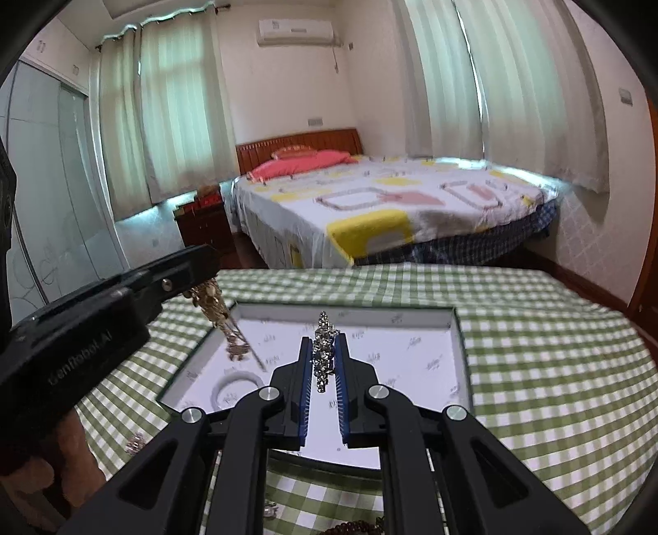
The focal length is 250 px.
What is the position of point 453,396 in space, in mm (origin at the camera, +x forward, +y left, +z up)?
(222, -140, -122)

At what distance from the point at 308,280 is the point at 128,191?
2355 millimetres

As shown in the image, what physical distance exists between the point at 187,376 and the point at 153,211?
2.443m

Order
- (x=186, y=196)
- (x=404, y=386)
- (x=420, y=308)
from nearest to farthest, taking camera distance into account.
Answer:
1. (x=404, y=386)
2. (x=420, y=308)
3. (x=186, y=196)

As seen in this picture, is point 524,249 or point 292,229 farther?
point 524,249

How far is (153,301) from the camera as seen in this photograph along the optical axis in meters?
0.084

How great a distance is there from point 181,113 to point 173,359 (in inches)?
97.34

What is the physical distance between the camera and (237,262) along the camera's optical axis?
2.001m

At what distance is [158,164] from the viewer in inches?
70.19

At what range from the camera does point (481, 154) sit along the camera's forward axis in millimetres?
1325

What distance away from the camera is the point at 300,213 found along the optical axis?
668mm

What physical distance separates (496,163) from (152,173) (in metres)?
2.772

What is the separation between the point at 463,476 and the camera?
0.041m

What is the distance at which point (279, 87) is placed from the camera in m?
2.066

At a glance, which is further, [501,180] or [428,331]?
[501,180]

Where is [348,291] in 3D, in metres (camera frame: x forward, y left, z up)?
(0.455, -0.047, -0.017)

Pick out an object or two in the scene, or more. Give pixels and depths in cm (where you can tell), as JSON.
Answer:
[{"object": "white bangle", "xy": [237, 385]}, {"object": "shallow white tray", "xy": [455, 334], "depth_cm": 27.6}]

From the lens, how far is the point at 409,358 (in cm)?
28.2
